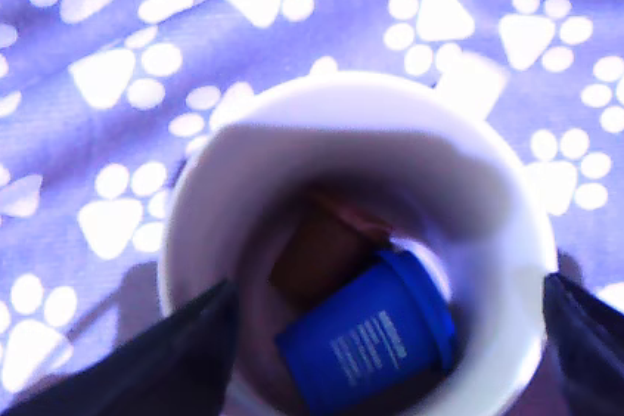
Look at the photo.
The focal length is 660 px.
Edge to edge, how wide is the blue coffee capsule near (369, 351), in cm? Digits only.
2.9
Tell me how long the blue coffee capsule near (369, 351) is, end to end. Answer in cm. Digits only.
4.3
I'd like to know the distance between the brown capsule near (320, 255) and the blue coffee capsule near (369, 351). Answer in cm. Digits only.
3.5
